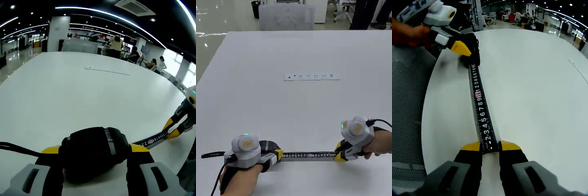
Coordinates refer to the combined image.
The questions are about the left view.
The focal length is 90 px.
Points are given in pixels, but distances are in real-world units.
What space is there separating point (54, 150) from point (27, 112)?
0.156 meters

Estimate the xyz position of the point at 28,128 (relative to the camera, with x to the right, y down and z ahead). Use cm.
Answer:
(-15.0, 6.3, 13.3)

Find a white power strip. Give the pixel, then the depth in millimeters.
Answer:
(107, 69), 532 millimeters

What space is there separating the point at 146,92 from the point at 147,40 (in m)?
7.045

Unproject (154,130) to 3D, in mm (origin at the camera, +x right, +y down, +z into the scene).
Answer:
(170, 96, 206)

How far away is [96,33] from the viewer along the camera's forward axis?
17.603 ft

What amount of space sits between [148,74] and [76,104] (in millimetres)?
891

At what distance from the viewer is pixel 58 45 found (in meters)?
4.184

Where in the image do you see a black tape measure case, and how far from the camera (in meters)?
[94,150], 0.063 meters

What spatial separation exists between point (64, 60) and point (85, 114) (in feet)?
1.562

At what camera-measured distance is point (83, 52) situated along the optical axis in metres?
1.014

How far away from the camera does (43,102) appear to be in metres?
0.204

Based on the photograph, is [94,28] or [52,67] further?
[94,28]

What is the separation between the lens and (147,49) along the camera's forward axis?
439.4 centimetres

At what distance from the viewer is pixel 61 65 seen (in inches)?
17.49

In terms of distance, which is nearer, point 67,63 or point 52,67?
point 52,67

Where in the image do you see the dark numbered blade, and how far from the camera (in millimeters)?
[151,141], 161 millimeters

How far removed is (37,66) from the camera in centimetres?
40.0

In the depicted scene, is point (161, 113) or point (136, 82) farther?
point (136, 82)

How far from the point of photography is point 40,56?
58.7cm
